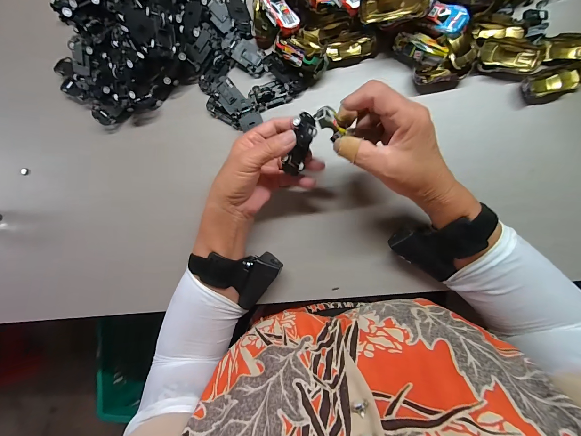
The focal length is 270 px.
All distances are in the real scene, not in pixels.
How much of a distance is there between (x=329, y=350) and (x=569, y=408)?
6.41 inches

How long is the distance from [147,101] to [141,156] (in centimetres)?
11.6

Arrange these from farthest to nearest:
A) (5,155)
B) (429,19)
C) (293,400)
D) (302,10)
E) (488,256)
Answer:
(5,155), (302,10), (429,19), (488,256), (293,400)

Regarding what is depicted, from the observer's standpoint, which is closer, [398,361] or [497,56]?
[398,361]

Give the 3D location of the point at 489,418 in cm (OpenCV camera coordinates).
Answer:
(13.0, 13.1, 17.7)

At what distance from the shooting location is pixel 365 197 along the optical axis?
0.349 m

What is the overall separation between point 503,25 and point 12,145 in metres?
0.771

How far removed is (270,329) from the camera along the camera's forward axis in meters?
0.289

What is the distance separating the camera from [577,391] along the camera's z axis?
0.196 meters

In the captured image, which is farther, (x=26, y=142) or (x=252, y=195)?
(x=26, y=142)

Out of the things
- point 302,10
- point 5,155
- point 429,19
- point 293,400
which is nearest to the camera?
point 293,400

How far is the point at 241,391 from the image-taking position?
0.758 feet

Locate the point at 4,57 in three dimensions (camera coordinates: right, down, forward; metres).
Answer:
(-0.515, -0.290, 0.490)

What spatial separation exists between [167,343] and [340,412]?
0.218 m

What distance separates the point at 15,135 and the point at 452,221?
0.703 m

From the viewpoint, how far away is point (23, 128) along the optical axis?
0.494 metres

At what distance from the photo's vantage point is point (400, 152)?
0.229m

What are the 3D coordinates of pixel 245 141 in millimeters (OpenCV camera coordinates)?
(-49, -83, 297)

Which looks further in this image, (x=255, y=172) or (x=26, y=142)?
(x=26, y=142)

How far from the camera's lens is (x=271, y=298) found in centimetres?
35.0

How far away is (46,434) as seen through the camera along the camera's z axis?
120.0 centimetres

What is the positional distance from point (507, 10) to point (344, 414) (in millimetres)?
464

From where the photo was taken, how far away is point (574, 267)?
594mm
